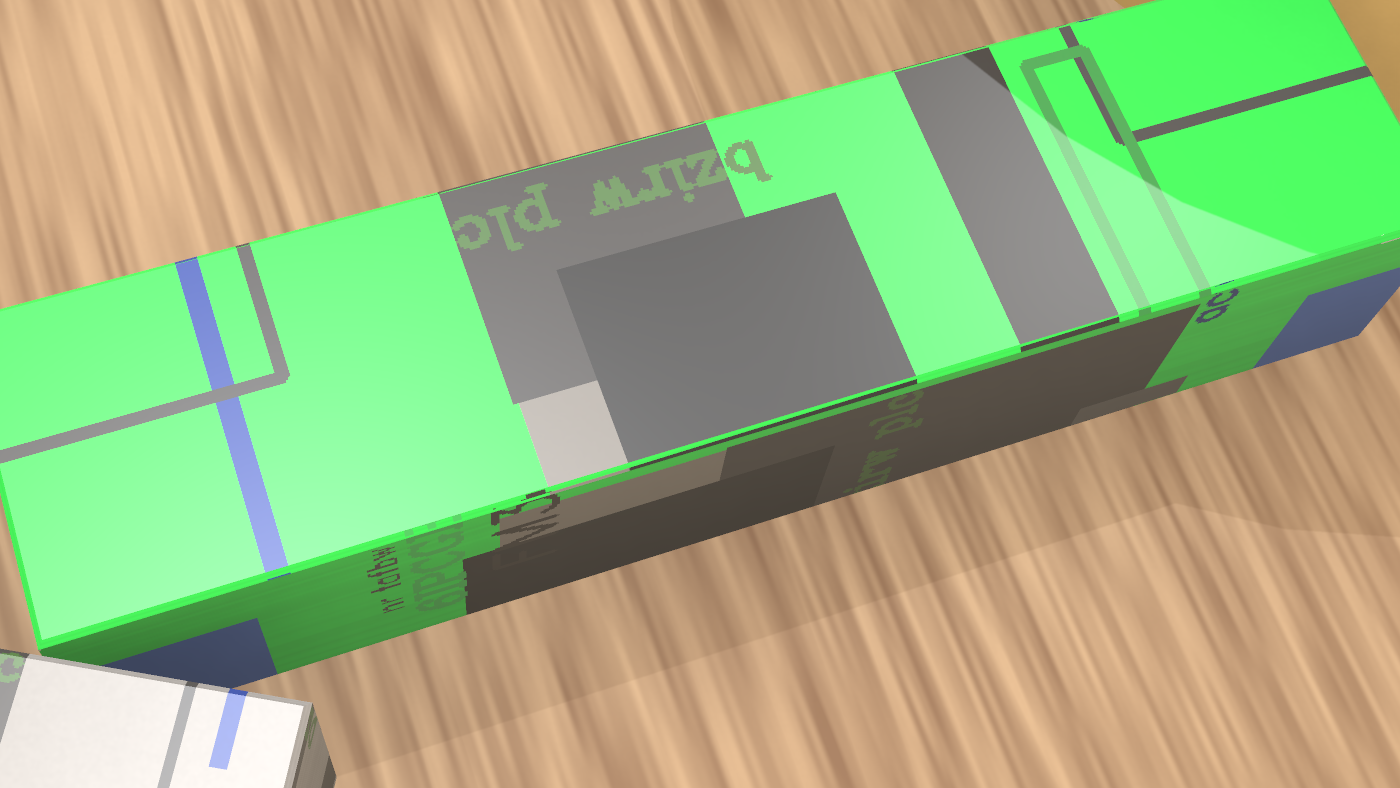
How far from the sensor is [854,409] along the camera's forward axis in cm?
26.9

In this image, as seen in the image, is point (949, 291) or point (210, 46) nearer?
point (949, 291)

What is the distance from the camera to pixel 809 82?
331 millimetres

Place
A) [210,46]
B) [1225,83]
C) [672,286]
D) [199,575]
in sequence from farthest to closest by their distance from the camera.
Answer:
1. [210,46]
2. [1225,83]
3. [672,286]
4. [199,575]

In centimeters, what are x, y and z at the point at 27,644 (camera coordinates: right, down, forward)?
(-9.3, 3.5, 28.2)

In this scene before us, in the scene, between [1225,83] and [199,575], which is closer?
[199,575]

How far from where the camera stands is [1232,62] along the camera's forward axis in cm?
29.3

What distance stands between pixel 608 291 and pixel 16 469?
78mm

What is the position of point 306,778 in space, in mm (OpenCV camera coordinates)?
(-48, 47, 250)

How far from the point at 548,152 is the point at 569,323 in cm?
6.2

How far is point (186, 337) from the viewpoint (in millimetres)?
262

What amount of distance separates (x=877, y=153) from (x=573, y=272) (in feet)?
0.151

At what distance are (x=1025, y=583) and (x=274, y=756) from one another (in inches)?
4.48

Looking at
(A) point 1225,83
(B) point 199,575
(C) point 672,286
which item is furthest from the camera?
(A) point 1225,83

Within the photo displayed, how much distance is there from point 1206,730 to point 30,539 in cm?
16.2

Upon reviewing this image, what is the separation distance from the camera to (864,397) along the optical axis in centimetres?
26.7

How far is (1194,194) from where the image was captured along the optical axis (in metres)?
0.283

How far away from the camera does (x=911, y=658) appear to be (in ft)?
0.957

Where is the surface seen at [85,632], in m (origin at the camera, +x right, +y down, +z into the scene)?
(-0.074, 0.029, 0.245)

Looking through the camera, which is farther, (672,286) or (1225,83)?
(1225,83)

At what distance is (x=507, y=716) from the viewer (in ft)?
0.930

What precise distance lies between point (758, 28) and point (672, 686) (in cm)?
11.2

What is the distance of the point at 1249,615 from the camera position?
299 mm
